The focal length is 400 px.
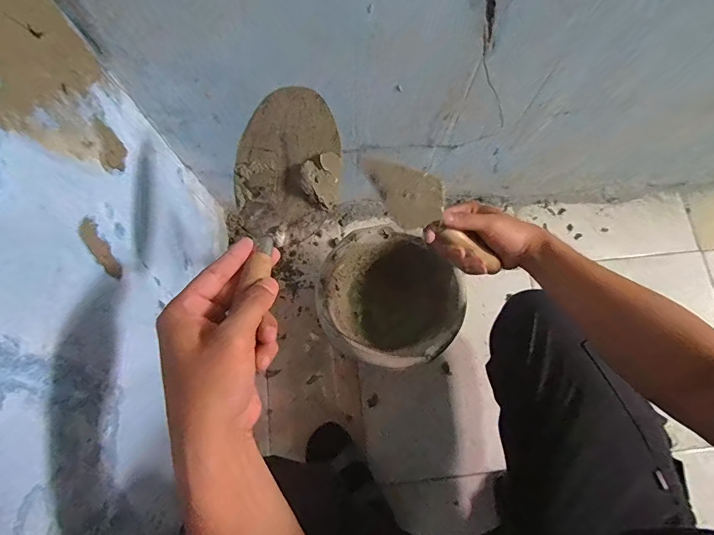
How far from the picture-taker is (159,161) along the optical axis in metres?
0.576

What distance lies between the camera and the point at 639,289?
17.63 inches

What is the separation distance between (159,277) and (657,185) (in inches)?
42.80

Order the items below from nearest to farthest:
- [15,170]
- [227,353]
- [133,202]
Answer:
[227,353] → [15,170] → [133,202]

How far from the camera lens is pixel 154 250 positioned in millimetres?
543

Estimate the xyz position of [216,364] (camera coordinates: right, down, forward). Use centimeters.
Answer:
(-9.2, 6.4, 26.1)

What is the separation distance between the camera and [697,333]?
404 millimetres

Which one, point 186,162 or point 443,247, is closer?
point 443,247

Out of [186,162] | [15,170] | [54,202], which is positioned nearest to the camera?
[15,170]

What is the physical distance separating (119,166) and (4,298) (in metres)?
0.222

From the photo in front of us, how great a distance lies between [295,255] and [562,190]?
0.633m

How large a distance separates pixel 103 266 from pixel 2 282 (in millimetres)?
128

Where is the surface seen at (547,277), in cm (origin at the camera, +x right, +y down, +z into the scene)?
(23.5, 1.3, 49.1)

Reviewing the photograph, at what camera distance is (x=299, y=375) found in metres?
0.824

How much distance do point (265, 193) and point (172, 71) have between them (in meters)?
0.214

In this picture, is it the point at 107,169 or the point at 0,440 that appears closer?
the point at 0,440

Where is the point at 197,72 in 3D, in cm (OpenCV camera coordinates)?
(-19.1, -23.4, 47.9)

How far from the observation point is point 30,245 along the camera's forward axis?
319 mm

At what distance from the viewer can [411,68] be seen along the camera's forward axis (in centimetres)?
51.5

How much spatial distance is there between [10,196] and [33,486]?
219 millimetres

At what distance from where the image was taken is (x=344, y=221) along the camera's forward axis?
908mm

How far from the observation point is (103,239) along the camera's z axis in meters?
0.420

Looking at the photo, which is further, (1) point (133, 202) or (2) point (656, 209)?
(2) point (656, 209)
